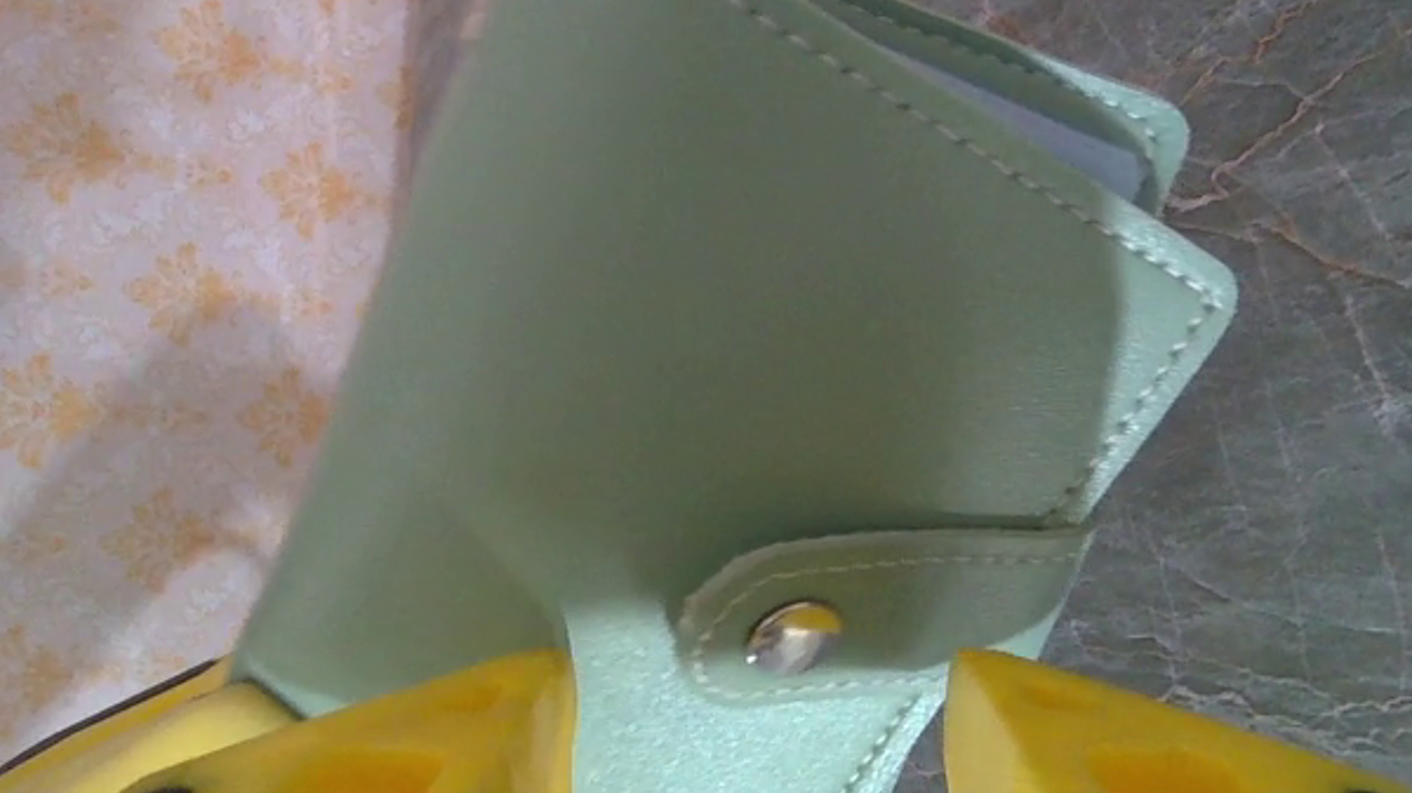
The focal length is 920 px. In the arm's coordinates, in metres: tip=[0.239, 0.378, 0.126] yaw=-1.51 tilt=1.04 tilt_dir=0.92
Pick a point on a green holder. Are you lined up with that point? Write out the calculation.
Green holder: at (751, 332)
Spot straight below the gripper: (800, 687)
Offset right in the image ≈ 0.008 m, ignoring height (the point only appears left of the landing spot because of the viewpoint)
Offset up in the image ≈ 0.036 m
Image right, in the arm's axes = (cos(yaw), sin(yaw)) = (cos(-1.51), sin(-1.51)) = (0.061, -0.998)
Image up, in the arm's axes = (-sin(yaw), cos(yaw)) = (0.998, 0.061)
Move = offset right × image right + offset up × image up = 0.008 × (0.061, -0.998) + 0.036 × (0.998, 0.061) = (0.036, -0.006) m
Goal = tip + move = (0.239, 0.378) + (0.036, -0.006) = (0.275, 0.372) m
Length of the move = √(0.036² + (-0.006)²) = 0.036 m
Lined up (within 0.02 m)? 0.036 ≥ 0.02, so no
